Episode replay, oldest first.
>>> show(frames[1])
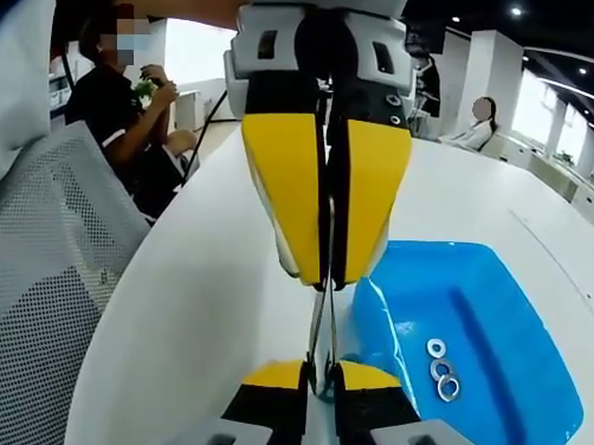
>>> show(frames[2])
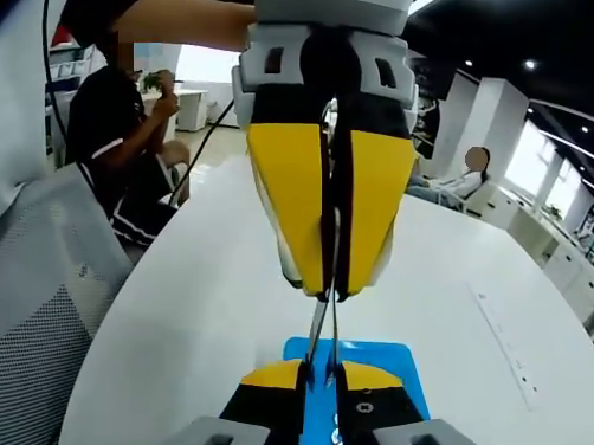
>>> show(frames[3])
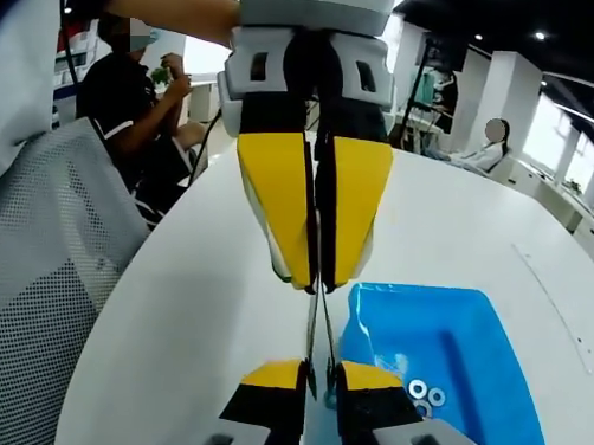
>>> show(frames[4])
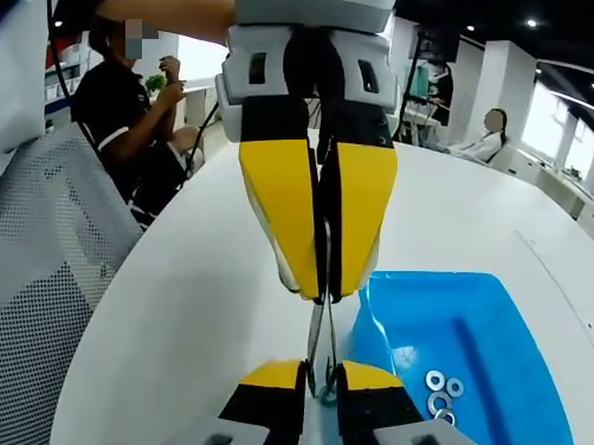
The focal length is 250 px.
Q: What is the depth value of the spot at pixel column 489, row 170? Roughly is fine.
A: approximately 0.68 metres
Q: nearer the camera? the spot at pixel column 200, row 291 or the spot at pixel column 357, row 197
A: the spot at pixel column 357, row 197
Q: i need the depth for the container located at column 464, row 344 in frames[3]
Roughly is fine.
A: approximately 0.16 metres
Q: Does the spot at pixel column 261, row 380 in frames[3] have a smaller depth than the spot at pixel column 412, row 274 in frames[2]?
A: yes
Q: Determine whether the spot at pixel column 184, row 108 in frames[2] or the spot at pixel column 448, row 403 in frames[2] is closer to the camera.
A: the spot at pixel column 448, row 403 in frames[2]
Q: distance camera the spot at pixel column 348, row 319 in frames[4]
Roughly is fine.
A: approximately 0.18 metres
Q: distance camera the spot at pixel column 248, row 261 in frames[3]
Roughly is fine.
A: approximately 0.24 metres
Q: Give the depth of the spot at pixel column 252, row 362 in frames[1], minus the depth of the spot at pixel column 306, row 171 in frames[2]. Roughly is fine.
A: 0.07 metres
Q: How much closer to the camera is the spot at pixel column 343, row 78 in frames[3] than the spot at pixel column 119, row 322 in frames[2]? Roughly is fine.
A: 0.12 metres
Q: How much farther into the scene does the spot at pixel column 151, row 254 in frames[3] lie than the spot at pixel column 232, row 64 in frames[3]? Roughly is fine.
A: approximately 0.14 metres
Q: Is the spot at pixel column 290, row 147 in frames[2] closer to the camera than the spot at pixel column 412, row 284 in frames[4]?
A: yes
